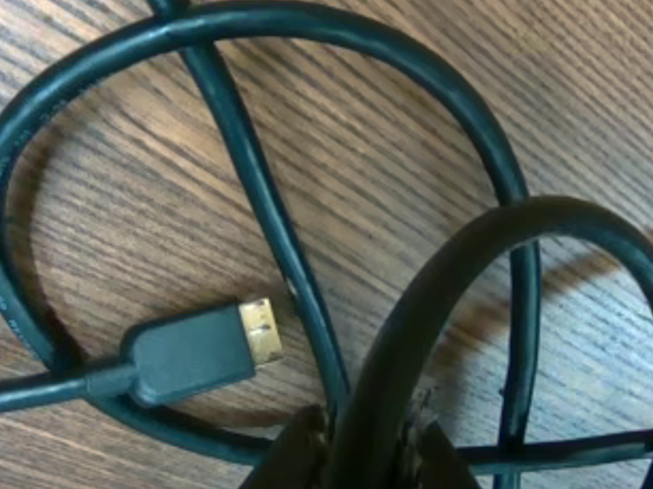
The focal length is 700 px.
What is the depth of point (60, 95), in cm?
10.8
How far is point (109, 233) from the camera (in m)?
0.12
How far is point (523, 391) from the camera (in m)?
0.15
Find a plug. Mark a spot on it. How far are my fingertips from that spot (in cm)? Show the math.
Where the fingertips would meet: at (367, 445), depth: about 9.5 cm
Plug: at (193, 351), depth: about 12.4 cm
Ahead = object depth - fingertip depth = 12.4 - 9.5 = 2.9 cm
Right of the fingertips: about -3.2 cm
Down from the fingertips: about -0.7 cm
Total distance = sqrt(ahead^2 + right^2 + down^2) = sqrt(2.9^2 + (-3.2)^2 + (-0.7)^2) = 4.4 cm
